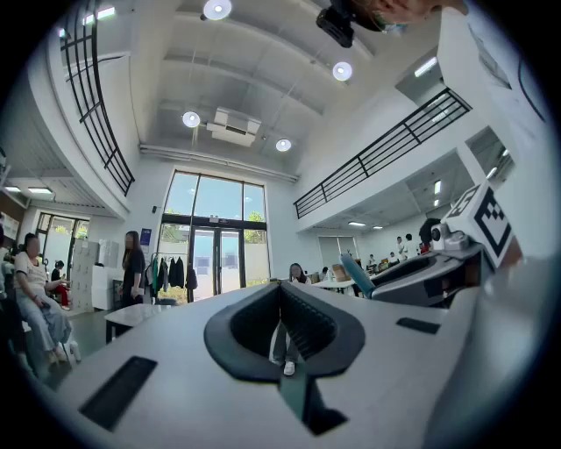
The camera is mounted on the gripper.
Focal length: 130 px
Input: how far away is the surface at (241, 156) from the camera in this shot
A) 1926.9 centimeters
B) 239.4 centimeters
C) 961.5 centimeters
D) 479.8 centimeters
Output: D
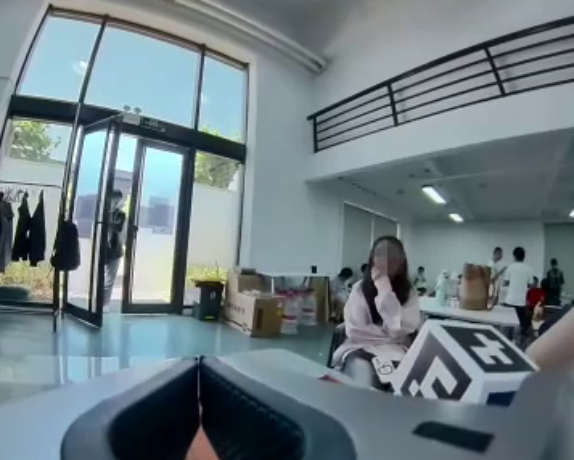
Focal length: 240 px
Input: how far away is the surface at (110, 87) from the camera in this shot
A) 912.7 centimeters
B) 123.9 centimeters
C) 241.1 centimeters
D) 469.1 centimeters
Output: C
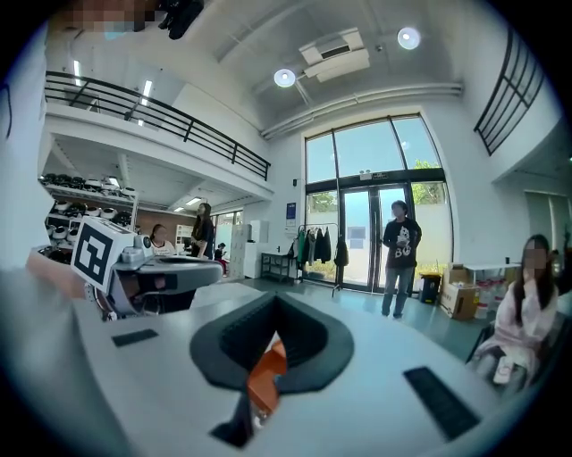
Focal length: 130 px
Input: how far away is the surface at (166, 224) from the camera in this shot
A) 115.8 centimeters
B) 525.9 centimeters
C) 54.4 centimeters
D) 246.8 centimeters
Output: B
